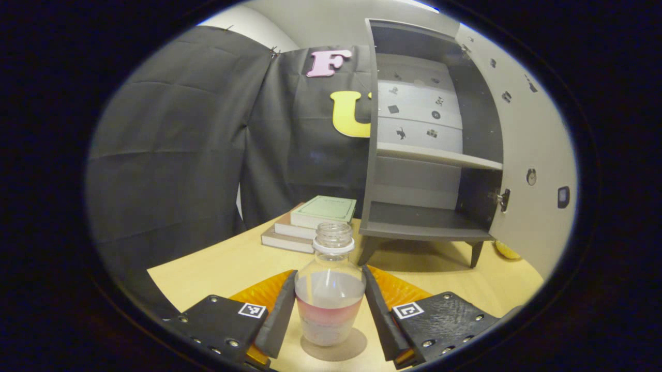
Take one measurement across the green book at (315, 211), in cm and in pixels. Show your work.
Actual size ≈ 20.0 cm
Endpoints: (291, 211), (354, 211)
Size in the image = 354 - 291 = 63 px
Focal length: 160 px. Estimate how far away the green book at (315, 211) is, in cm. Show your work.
Depth = focal length * actual size / size in the image = 160 * 20.0 / 63 = 50.8 cm
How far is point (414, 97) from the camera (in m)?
0.54
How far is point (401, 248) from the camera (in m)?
0.50
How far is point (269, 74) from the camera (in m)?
0.86
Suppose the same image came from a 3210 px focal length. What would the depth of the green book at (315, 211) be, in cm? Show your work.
Depth = focal length * actual size / size in the image = 3210 * 20.0 / 63 = 1019.0 cm
